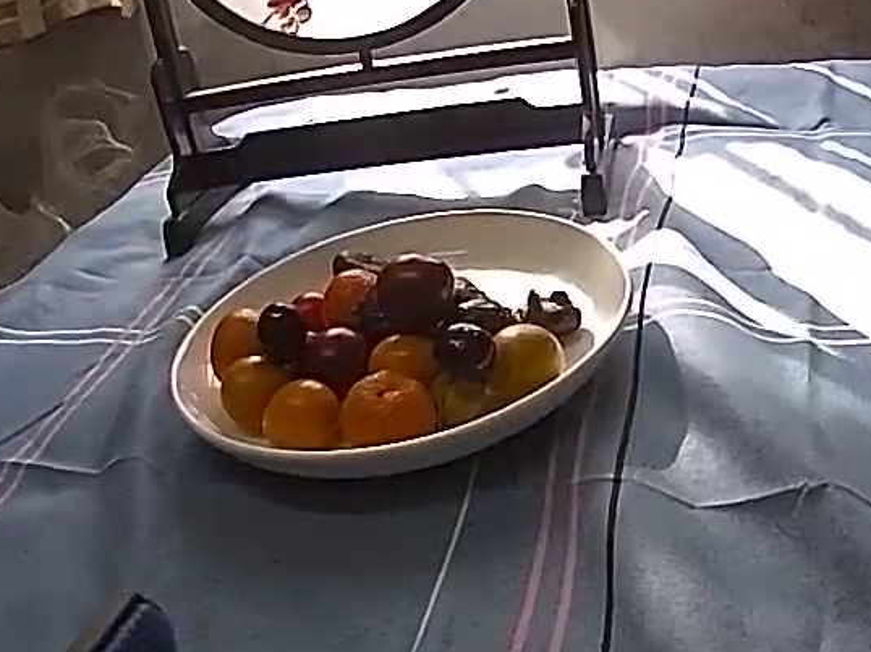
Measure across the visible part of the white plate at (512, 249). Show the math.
Actual size ≈ 25.0 cm
Opposite edges: (175, 403), (628, 290)
Apparent size = sqrt((628 - 175)^2 + (403 - 290)^2) = 467 px
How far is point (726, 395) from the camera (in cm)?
46.8
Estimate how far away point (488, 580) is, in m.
0.393
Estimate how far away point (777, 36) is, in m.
1.374
